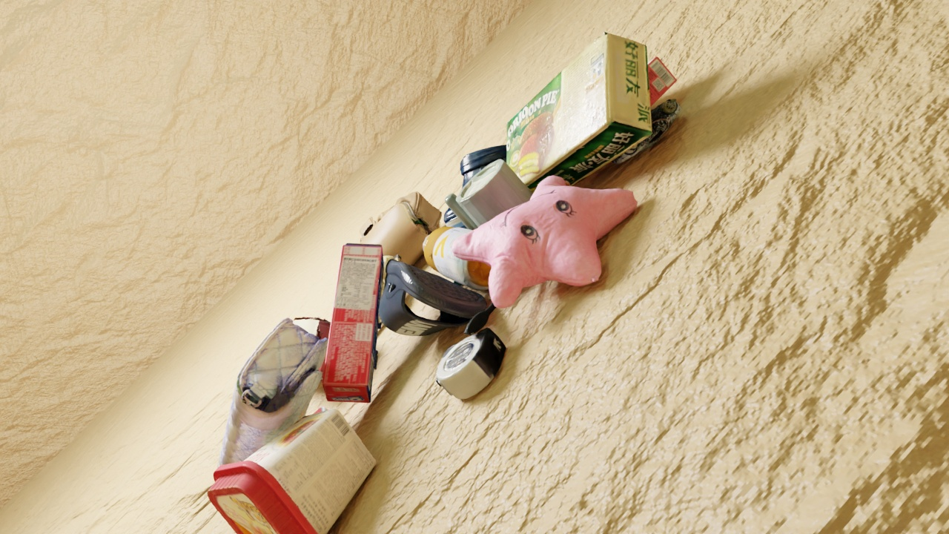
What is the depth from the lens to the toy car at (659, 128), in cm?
81.4
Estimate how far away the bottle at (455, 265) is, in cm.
87.0
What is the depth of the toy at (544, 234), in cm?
71.2
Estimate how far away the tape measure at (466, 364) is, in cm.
68.0
